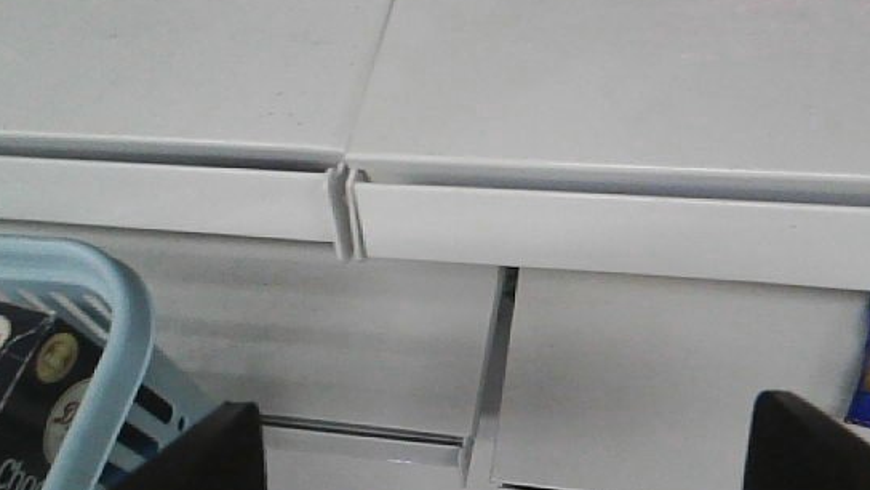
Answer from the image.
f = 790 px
In image coordinates, the basket at [120, 333] lies on the following side of the gripper: left.
With respect to the cookies at [31, 381], the fingertips show up on the right side of the frame.
